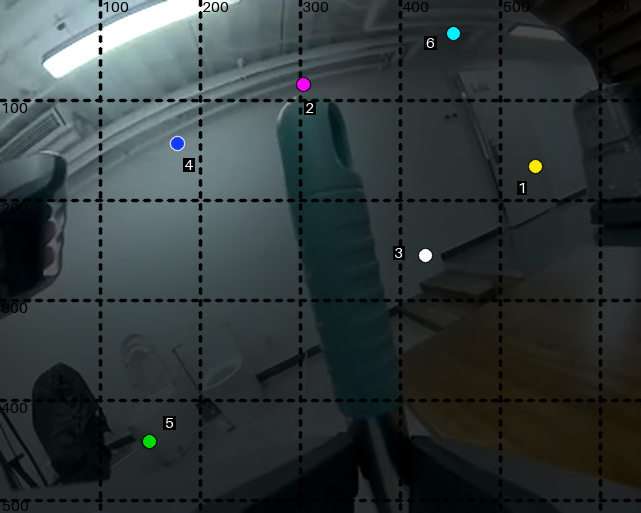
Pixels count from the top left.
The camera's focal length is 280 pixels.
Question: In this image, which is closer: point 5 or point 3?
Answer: point 5

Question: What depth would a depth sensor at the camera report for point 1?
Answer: 2.9 m

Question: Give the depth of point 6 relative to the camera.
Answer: 2.7 m

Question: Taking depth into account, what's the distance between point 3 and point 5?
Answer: 3.0 m

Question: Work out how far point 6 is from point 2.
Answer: 1.9 m

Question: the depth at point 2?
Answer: 2.7 m

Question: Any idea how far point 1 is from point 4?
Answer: 4.1 m

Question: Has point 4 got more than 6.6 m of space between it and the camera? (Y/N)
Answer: N

